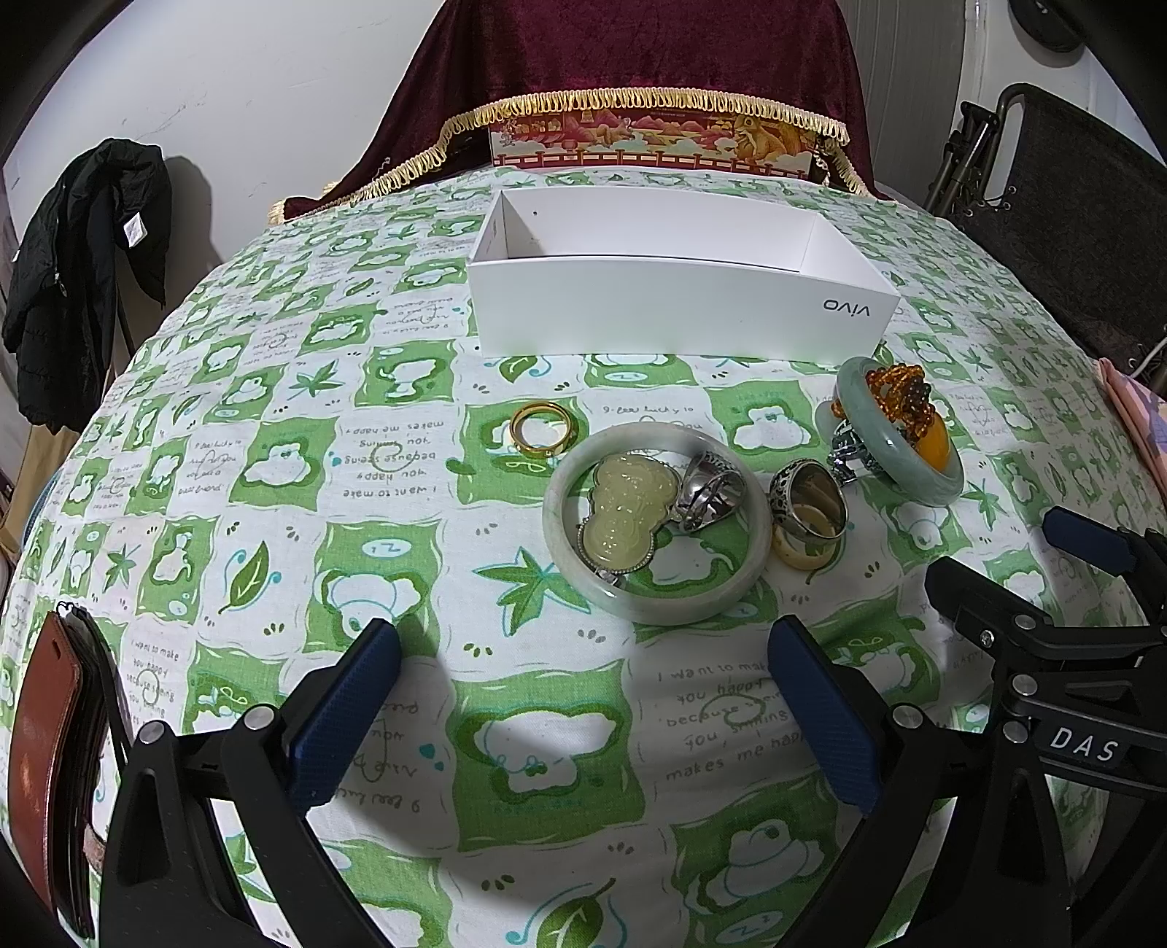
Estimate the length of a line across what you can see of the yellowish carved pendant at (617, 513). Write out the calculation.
Physical span: about 2.2 cm
Edge pixels: (590, 503), (659, 529)
Apparent span = sqrt((659 - 590)^2 + (529 - 503)^2) = 74 px
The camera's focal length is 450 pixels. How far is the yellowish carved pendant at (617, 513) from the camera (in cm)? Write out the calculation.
Depth = focal length * physical span / apparent span = 450 * 2.2 / 74 = 13.4 cm
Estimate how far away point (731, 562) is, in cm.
12.7
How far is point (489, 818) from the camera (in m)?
0.08
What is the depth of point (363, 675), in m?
0.09
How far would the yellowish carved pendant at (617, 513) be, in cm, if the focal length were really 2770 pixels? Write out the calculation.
Depth = focal length * physical span / apparent span = 2770 * 2.2 / 74 = 82.4 cm
